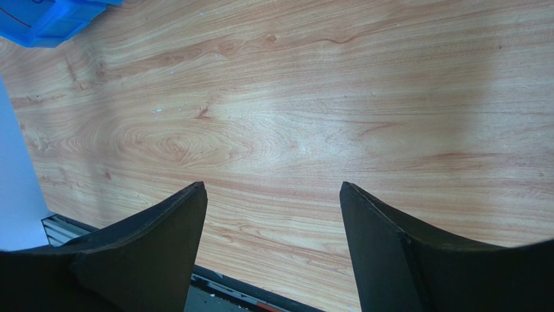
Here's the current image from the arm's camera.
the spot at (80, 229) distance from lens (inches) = 23.7
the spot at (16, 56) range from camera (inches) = 20.7
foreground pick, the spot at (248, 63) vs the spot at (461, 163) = spot at (461, 163)
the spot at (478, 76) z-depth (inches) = 6.4
